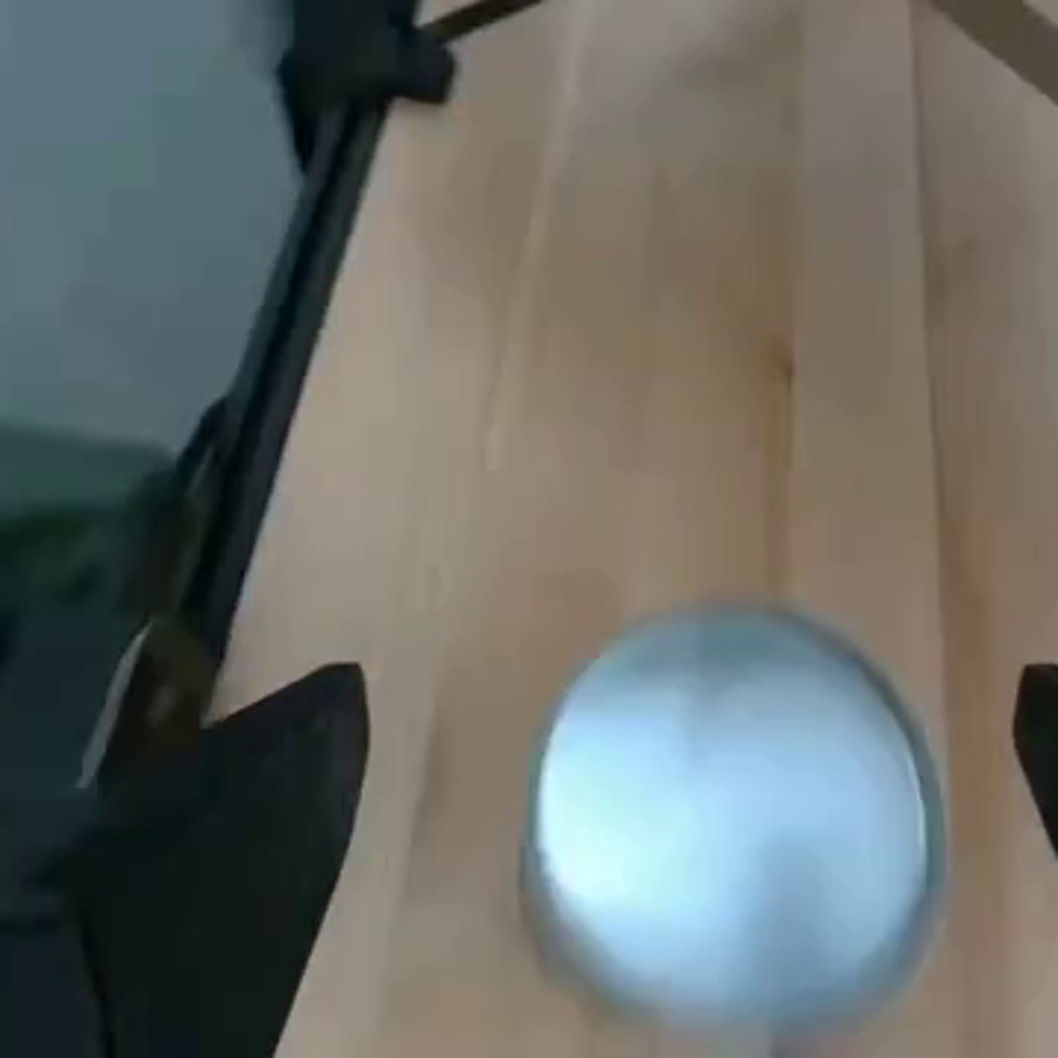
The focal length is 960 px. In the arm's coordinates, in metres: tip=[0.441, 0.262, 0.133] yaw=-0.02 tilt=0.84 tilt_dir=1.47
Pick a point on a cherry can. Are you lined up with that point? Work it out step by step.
Cherry can: at (733, 786)
Going straight down, the gripper lands at: (656, 788)
Offset right in the image: about 0.012 m
Offset up in the image: about 0.000 m
Image right, in the arm's axes = (cos(yaw), sin(yaw)) = (cos(-0.02), sin(-0.02)) = (1.000, -0.020)
Image up, in the arm's axes = (-sin(yaw), cos(yaw)) = (0.020, 1.000)
Move = offset right * image right + offset up * image up = 0.012 * (1.000, -0.020) + 0.000 * (0.020, 1.000) = (0.012, 0.000) m
Target = tip + move = (0.441, 0.262) + (0.012, 0.000) = (0.453, 0.262) m
Length of the move = sqrt(0.012^2 + 0.000^2) = 0.012 m
Lined up (within 0.02 m)? 0.012 < 0.02, so yes
